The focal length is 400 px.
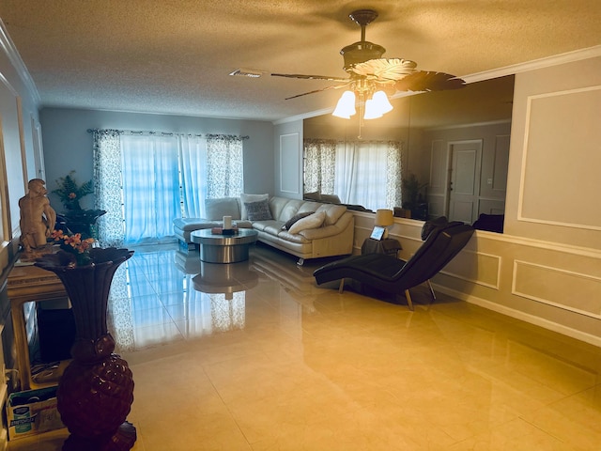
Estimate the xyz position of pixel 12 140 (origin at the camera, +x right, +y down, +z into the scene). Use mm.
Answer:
(-2386, -704, 3334)

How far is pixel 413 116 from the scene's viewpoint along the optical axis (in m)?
5.11

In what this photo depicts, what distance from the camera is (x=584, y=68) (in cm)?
338

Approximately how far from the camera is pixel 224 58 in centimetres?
362

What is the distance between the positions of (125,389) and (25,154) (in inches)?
122

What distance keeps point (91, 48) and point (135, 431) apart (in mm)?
2972

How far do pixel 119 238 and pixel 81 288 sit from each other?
581cm

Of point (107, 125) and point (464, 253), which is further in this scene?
point (107, 125)

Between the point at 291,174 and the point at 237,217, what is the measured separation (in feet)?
4.55

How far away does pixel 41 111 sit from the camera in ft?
22.0

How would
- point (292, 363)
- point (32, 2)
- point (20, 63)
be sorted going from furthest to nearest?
point (20, 63) → point (292, 363) → point (32, 2)

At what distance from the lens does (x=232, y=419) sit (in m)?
2.38

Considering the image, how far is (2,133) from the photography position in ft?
8.92

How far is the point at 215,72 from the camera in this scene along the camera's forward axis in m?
4.15

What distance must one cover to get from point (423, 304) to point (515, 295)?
890mm

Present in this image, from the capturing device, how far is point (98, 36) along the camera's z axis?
3025 mm

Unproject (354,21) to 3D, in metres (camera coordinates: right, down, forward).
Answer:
(0.35, -1.33, 2.62)

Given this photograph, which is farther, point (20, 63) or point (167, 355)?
point (20, 63)

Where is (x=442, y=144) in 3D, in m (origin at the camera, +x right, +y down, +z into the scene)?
(1.67, -0.95, 4.73)

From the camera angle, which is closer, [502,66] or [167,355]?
[167,355]

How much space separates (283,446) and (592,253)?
299cm

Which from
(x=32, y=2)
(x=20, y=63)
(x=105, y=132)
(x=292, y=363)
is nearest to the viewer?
(x=32, y=2)

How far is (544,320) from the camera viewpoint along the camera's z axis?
148 inches
